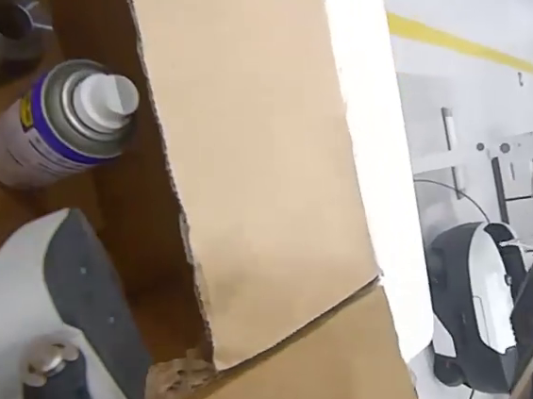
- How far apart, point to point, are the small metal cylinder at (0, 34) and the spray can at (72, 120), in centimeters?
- Approximately 8.0 cm.
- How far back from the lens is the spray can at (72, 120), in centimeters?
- Roughly 18.3 cm from the viewpoint.
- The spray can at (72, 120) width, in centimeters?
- I'd say 4.0 cm.
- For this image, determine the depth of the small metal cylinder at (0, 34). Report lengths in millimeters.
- Approximately 214 mm.
